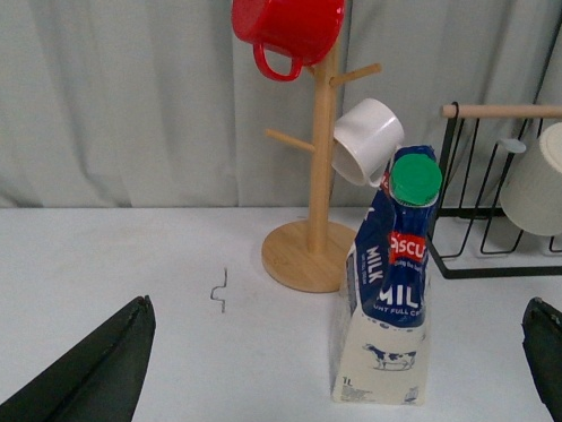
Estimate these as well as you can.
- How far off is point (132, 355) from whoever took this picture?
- 8.9 centimetres
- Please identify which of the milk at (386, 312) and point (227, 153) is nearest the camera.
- the milk at (386, 312)
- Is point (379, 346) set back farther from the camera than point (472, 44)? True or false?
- false
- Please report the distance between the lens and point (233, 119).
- 52.6 centimetres
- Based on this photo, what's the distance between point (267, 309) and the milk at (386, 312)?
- 19.3 centimetres
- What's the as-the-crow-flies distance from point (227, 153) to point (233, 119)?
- 4.7 centimetres
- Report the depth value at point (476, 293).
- 48.2 centimetres
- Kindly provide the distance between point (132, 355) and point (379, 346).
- 24.7 centimetres
